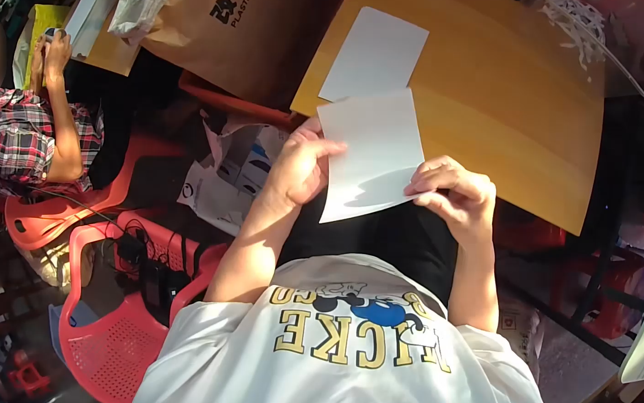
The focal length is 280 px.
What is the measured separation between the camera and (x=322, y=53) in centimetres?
41.4

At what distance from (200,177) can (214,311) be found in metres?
0.613

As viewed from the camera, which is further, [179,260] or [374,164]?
[179,260]

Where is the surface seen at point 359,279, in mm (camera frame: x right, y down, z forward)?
(55, 119, 415)

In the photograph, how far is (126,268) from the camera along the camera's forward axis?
0.751 meters

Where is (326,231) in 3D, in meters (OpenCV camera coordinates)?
(0.008, 0.057, 0.535)

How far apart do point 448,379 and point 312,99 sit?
1.362 feet

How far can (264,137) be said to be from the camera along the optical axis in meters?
0.713

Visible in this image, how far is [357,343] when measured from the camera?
0.259 metres

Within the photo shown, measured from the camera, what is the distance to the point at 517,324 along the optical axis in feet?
2.353

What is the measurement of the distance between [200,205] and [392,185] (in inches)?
26.86

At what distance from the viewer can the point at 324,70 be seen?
415 millimetres

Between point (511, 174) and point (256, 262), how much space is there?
40.8 centimetres

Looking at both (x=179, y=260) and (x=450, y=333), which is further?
(x=179, y=260)

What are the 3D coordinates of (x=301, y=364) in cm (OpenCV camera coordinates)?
(-2.1, 14.7, 22.4)

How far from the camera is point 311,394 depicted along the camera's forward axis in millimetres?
194

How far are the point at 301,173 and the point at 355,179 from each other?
0.072 meters

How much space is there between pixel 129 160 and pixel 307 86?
0.680m

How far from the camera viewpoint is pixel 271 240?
363 mm

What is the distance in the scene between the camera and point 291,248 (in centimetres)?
54.4
